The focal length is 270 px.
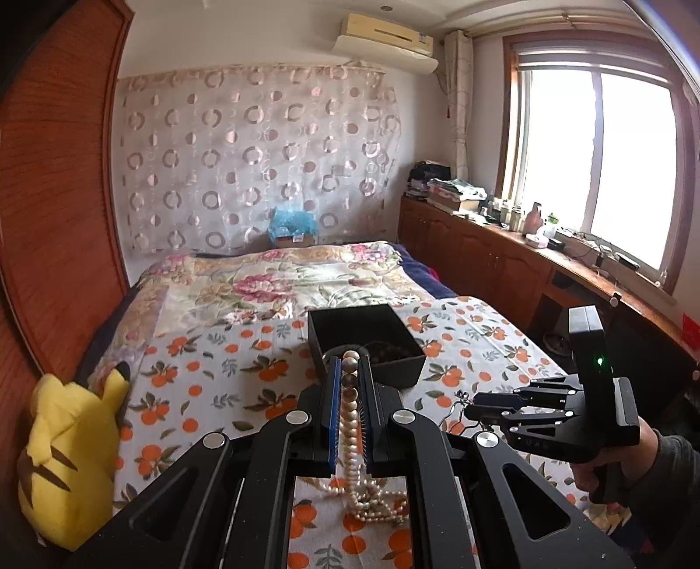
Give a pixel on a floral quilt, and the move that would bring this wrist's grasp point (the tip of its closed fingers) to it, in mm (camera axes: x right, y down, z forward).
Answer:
(271,280), offset (-360, -116, 1074)

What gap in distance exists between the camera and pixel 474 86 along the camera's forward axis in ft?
5.218

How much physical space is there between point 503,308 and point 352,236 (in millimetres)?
1367

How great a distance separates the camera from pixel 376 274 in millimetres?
1339

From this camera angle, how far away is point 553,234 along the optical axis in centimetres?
132.8

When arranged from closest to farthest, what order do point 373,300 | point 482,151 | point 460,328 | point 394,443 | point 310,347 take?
1. point 394,443
2. point 310,347
3. point 460,328
4. point 373,300
5. point 482,151

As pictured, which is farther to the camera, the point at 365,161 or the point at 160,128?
the point at 365,161

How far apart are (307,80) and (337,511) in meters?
2.305

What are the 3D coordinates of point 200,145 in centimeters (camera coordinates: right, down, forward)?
(-108.6, -110.7, 151.3)

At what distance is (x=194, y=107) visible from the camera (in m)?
1.339

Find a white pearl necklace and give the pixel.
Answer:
[350, 420]

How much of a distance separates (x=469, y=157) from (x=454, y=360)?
2.178m

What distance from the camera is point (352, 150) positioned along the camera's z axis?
1935 millimetres

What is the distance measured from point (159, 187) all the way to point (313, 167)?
1.221 metres

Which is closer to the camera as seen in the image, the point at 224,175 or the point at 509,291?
the point at 509,291

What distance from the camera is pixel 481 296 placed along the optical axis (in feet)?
5.310

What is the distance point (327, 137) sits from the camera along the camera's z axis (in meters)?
1.830

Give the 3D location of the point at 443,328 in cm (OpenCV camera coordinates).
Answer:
(17.1, 5.6, 47.0)

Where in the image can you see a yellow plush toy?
(65, 455)

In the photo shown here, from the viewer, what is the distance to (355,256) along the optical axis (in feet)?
4.915

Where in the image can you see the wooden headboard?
(57, 197)
